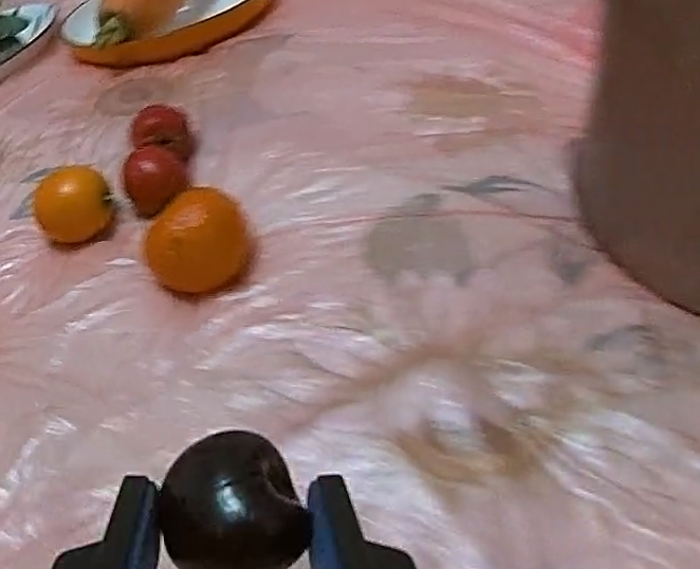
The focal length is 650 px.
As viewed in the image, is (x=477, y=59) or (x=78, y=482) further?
(x=477, y=59)

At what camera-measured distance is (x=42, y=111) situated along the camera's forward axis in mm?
379

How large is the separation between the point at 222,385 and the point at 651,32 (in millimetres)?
202

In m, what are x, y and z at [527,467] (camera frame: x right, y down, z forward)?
(0.056, 0.055, 0.192)

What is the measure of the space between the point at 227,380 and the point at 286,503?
12.0 cm

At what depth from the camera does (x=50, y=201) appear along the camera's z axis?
0.944 feet

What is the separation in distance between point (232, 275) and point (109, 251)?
7.1 cm

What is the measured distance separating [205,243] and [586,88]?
0.784 ft

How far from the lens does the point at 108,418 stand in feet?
0.71

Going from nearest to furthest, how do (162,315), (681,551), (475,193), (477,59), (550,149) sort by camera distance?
(681,551)
(162,315)
(475,193)
(550,149)
(477,59)

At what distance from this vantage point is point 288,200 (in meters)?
0.29

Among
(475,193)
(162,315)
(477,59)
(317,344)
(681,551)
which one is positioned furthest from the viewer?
(477,59)

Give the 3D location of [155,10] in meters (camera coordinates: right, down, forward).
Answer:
(-0.132, -0.199, 0.423)

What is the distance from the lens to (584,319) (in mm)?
238

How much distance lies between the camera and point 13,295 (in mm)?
274

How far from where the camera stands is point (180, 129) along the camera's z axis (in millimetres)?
320

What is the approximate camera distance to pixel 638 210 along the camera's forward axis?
252 millimetres

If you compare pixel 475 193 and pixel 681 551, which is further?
pixel 475 193

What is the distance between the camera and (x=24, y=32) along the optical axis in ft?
1.58

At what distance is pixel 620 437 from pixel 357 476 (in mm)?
88

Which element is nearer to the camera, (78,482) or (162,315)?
(78,482)

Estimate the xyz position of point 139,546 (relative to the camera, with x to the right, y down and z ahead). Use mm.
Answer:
(-32, 41, 91)

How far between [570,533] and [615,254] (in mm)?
138
